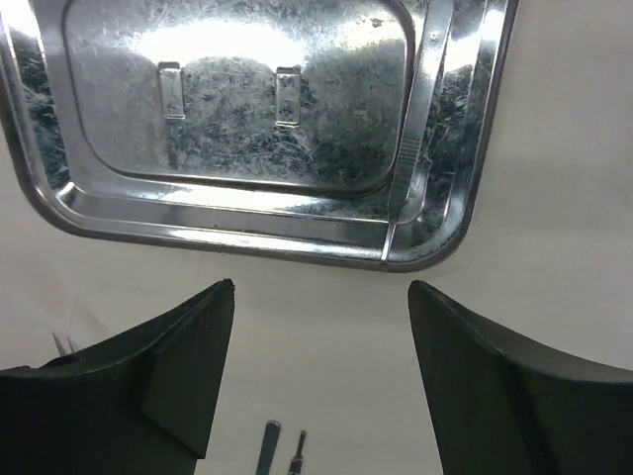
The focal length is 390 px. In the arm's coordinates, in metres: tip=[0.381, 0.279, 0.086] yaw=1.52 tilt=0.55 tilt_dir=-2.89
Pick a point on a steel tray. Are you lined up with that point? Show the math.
Steel tray: pixel (210, 124)
Where the gripper would land: (345, 232)
Offset right in the picture ~ -0.071 m
Offset up in the picture ~ 0.056 m
Picture right, in the arm's axes = (cos(yaw), sin(yaw)) = (cos(1.52), sin(1.52)) = (0.051, 0.999)
Picture up, in the arm's axes = (-sin(yaw), cos(yaw)) = (-0.999, 0.051)
Move = offset right * picture right + offset up * picture up = -0.071 * (0.051, 0.999) + 0.056 * (-0.999, 0.051) = (-0.060, -0.068) m
Target = tip + move = (0.381, 0.279) + (-0.060, -0.068) = (0.321, 0.211) m
Length of the move = sqrt((-0.060)**2 + (-0.068)**2) = 0.091 m
Lined up (within 0.02 m)? 0.091 >= 0.02, so no
